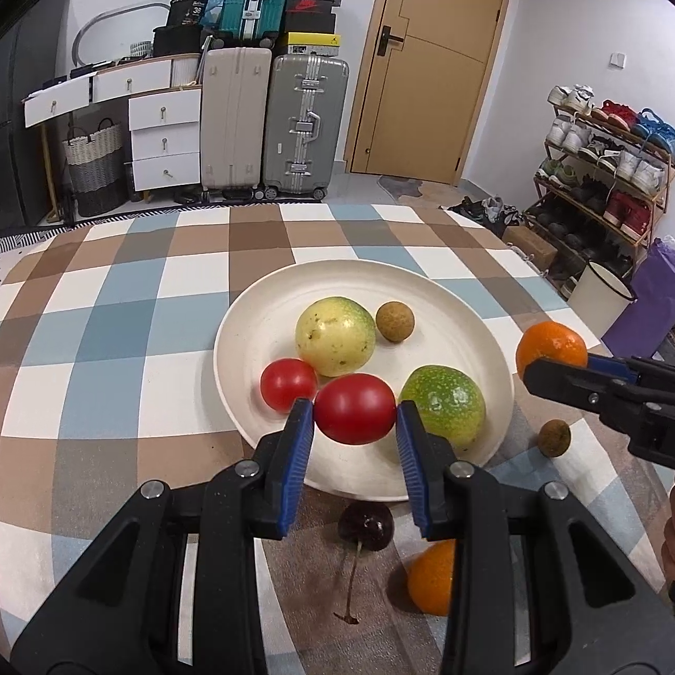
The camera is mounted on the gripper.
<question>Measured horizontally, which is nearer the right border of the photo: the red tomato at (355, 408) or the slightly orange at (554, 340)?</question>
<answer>the slightly orange</answer>
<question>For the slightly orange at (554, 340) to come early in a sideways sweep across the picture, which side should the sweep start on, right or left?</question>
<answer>right</answer>
